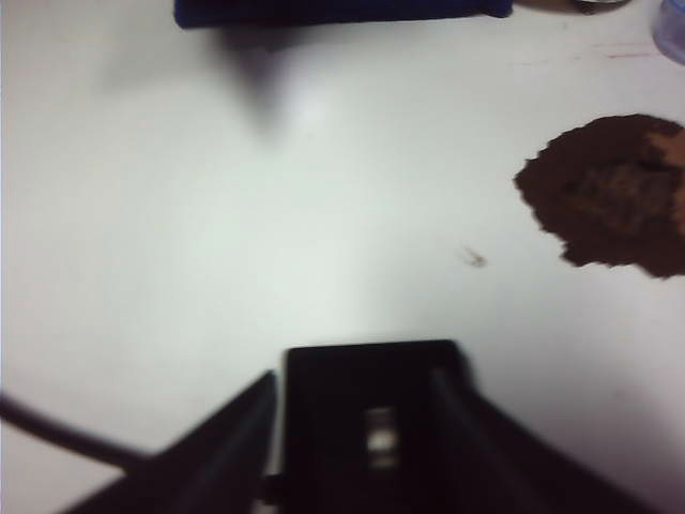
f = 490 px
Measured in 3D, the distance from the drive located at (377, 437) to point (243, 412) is 4.8 centimeters.
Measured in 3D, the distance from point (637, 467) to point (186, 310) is 14.6 centimeters.
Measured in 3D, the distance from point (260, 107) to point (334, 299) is 11.5 centimeters.
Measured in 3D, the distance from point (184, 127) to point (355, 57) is 9.6 centimeters.
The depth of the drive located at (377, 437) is 12.4 centimeters.
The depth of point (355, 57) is 25.7 centimeters.
